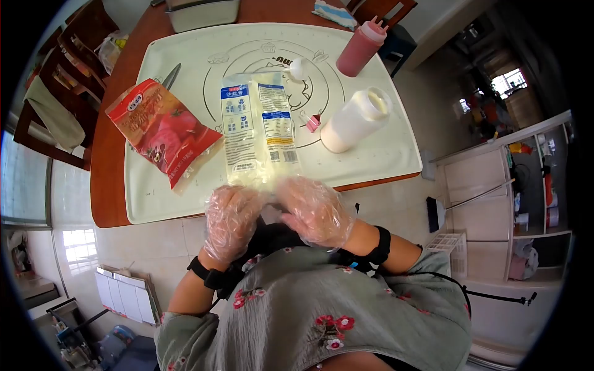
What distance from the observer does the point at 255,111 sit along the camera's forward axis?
1.109 ft

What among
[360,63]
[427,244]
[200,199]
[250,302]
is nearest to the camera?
[250,302]

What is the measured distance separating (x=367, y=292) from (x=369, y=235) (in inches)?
3.95

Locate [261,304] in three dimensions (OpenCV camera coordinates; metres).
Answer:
(-0.037, 0.151, 0.209)

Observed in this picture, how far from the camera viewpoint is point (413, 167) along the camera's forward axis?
419 mm

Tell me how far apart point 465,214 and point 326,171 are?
1.809 metres

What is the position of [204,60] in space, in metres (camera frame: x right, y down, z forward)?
(-0.201, -0.296, 0.338)

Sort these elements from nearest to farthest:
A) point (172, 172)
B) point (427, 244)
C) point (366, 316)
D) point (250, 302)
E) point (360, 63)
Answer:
1. point (366, 316)
2. point (250, 302)
3. point (172, 172)
4. point (360, 63)
5. point (427, 244)

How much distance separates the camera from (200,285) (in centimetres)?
25.8

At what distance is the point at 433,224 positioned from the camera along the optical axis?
132.9 centimetres

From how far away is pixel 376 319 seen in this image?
152 mm

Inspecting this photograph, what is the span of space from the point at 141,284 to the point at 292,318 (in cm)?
114.3

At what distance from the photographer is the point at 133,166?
0.918 ft

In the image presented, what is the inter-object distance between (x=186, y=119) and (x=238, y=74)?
0.157m

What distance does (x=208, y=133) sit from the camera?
29.5 centimetres

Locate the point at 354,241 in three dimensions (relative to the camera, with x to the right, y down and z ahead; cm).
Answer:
(10.2, 8.7, 28.3)

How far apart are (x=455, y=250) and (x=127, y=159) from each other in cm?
222.2

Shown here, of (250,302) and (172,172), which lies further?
(172,172)

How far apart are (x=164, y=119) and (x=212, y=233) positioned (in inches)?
8.75

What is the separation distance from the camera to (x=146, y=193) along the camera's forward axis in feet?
0.922

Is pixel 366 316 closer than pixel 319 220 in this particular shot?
Yes

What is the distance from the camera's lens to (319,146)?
1.209 feet
